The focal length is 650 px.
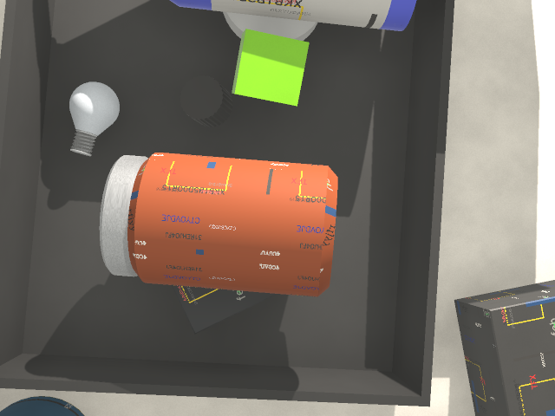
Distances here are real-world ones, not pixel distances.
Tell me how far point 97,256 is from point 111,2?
0.17m

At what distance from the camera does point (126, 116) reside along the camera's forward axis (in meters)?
0.45

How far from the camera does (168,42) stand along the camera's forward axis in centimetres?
45.4

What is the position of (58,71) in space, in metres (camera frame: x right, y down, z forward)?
(-0.147, -0.092, 0.448)

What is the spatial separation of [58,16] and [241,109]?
13.7cm

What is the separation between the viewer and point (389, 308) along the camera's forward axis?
1.498ft

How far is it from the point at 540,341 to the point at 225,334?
0.20 m

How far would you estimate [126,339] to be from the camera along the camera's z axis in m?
0.44

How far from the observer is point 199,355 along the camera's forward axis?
0.45 meters

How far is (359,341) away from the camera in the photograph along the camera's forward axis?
0.45m

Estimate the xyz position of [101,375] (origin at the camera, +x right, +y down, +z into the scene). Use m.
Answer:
(-0.102, 0.098, 0.388)

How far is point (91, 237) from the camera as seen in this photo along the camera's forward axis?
0.45 meters

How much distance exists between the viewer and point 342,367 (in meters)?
0.45

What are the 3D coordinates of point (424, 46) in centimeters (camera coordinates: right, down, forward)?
(9.9, -10.8, 43.4)

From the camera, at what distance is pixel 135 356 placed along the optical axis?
0.44 m

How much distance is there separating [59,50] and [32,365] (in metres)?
0.21

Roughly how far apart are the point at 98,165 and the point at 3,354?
0.13 metres

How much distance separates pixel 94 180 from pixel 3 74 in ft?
0.32
